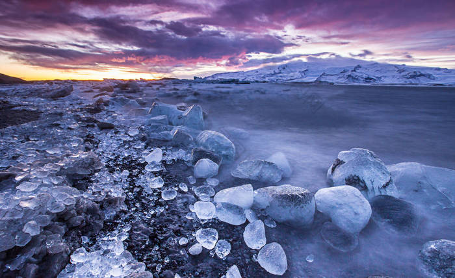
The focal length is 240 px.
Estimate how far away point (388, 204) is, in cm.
172.7
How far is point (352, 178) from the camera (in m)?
1.94
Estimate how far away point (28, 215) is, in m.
1.43
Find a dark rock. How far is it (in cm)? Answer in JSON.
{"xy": [394, 214], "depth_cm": 167.0}
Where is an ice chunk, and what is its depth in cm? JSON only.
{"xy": [361, 173], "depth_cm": 191.8}
